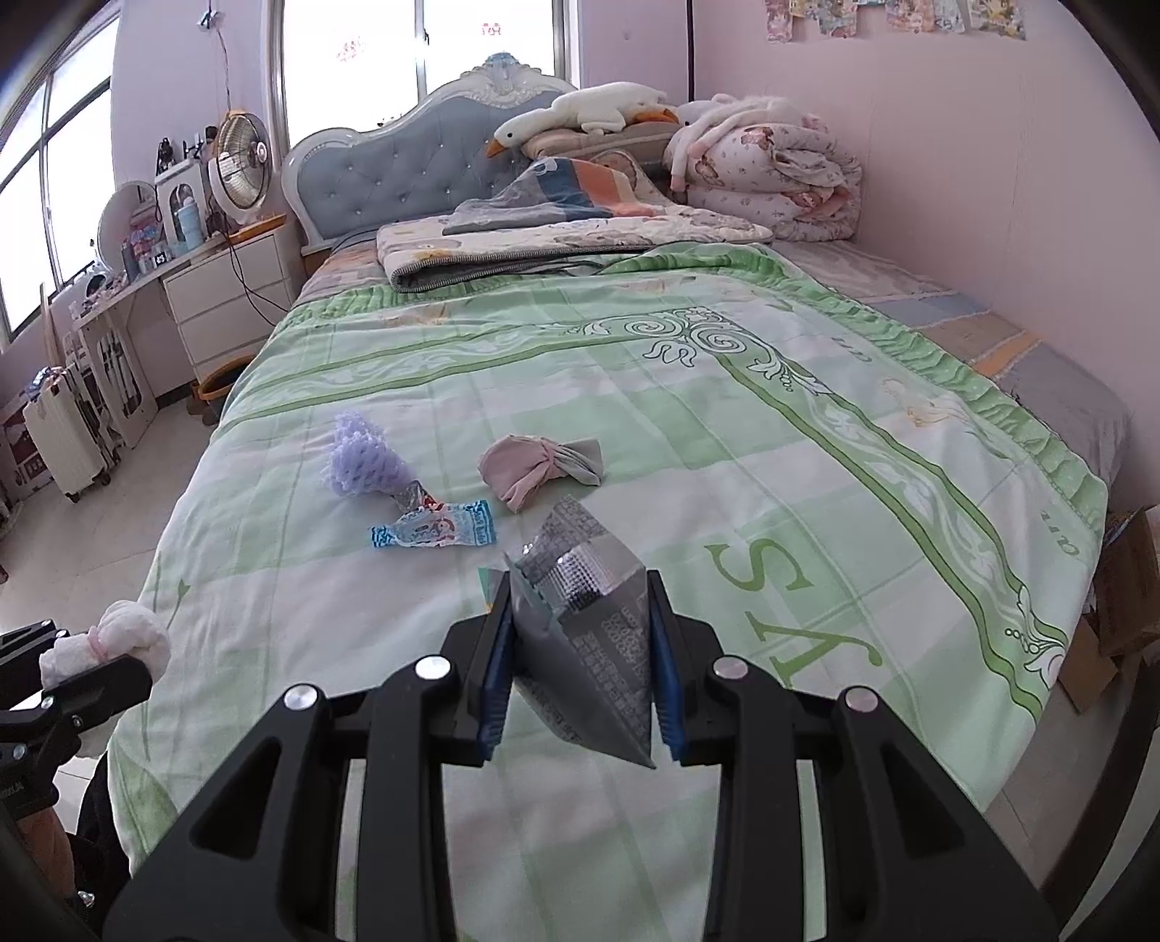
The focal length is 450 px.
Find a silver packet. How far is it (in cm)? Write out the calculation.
Pixel: (578, 583)
Edges: (517, 637), (648, 629)
Apparent size = sqrt((648 - 517)^2 + (637 - 629)^2) = 131 px
True size: about 2.9 cm
Depth = focal length * true size / apparent size = 450 * 2.9 / 131 = 10.0 cm
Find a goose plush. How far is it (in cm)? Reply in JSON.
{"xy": [598, 109], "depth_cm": 131.2}
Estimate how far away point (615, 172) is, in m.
1.258
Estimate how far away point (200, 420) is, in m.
1.471
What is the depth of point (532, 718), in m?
0.181
